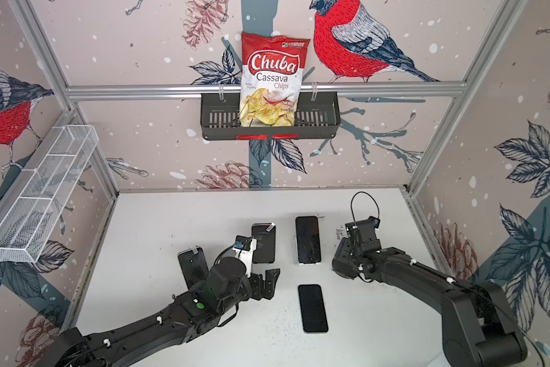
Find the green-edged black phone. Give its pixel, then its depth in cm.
(314, 315), 90.8 cm
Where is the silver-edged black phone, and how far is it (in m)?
(307, 227), 0.975 m
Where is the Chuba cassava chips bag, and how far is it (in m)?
(270, 65), 0.842 m
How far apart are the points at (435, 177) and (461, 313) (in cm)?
87.2
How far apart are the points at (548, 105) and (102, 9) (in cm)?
108.8
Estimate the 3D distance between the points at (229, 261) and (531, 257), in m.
0.721
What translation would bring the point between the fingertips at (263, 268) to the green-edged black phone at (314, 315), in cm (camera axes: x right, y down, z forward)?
15.1, 15.1, 9.0
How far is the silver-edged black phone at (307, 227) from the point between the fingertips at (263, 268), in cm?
23.7
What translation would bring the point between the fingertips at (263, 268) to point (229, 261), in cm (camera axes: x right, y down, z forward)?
-8.1, -4.3, -17.6
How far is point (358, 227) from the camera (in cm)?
74.7
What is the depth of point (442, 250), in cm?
109.7
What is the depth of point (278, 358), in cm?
83.9
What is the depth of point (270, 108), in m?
0.884
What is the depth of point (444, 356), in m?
0.510
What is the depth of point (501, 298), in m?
0.480
